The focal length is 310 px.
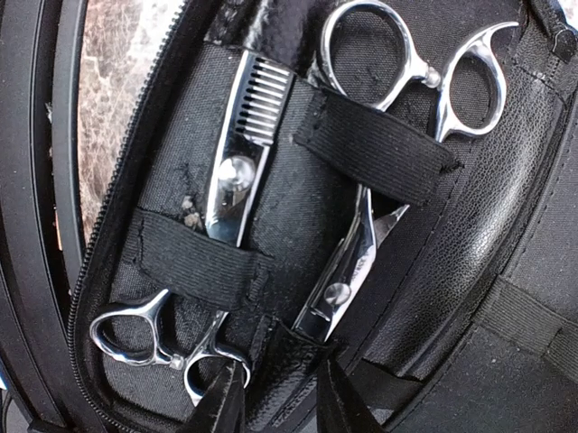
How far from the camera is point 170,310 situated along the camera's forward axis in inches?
3.48

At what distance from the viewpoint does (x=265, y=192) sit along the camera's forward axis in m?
0.079

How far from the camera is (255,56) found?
0.221 feet

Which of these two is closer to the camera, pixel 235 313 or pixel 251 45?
pixel 251 45

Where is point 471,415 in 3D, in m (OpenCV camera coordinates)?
(0.088, 0.091, 0.103)

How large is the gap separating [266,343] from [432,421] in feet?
0.304

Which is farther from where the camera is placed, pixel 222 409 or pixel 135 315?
pixel 135 315

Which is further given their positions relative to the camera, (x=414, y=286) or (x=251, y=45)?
(x=414, y=286)

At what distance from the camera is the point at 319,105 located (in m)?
0.072

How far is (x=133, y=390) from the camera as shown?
0.102 m

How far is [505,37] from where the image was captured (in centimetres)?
6.6

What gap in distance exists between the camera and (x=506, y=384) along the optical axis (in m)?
0.096

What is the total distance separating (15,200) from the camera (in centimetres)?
8.3

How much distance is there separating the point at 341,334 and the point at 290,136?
62 millimetres

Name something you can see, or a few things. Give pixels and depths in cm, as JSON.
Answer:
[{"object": "open black case", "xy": [506, 226], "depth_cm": 8.3}]

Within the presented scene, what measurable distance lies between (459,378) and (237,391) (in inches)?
3.51

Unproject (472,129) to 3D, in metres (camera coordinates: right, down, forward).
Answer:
(0.053, -0.024, 0.073)

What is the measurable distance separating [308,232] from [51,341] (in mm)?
119
